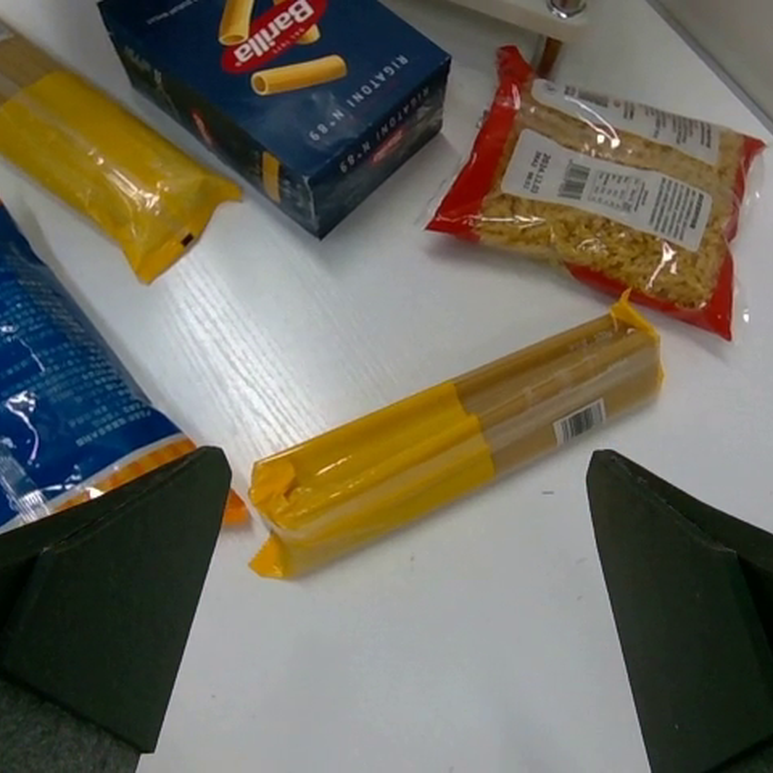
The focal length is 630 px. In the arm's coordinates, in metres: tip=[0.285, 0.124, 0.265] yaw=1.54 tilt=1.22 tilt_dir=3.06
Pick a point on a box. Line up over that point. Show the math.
Box: at (313, 95)
Going straight down, the gripper lands at: (367, 553)
Gap right in the picture ≈ -0.046 m
Gap up in the picture ≈ 0.275 m
Picture right, in the arm's axes = (cos(yaw), sin(yaw)) = (cos(1.54), sin(1.54)) = (0.031, 1.000)
Picture up, in the arm's axes = (-sin(yaw), cos(yaw)) = (-1.000, 0.031)
Move = gap right × picture right + gap up × picture up = -0.046 × (0.031, 1.000) + 0.275 × (-1.000, 0.031) = (-0.276, -0.037) m
Target = tip + move = (0.285, 0.124) + (-0.276, -0.037) = (0.009, 0.087) m
Length of the move = √((-0.276)² + (-0.037)²) = 0.278 m
Lined up to begin with (within 0.02 m)? 0.278 ≥ 0.02, so no
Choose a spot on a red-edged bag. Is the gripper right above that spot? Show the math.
Red-edged bag: at (611, 189)
Going straight down, the gripper lands at: (367, 553)
Gap right in the picture ≈ 0.156 m
Gap up in the picture ≈ 0.238 m
Picture right, in the arm's axes = (cos(yaw), sin(yaw)) = (cos(1.54), sin(1.54)) = (0.031, 1.000)
Picture up, in the arm's axes = (-sin(yaw), cos(yaw)) = (-1.000, 0.031)
Move = gap right × picture right + gap up × picture up = 0.156 × (0.031, 1.000) + 0.238 × (-1.000, 0.031) = (-0.233, 0.163) m
Target = tip + move = (0.285, 0.124) + (-0.233, 0.163) = (0.052, 0.287) m
Length of the move = √((-0.233)² + 0.163²) = 0.284 m
Lined up (within 0.02 m)? 0.284 ≥ 0.02, so no
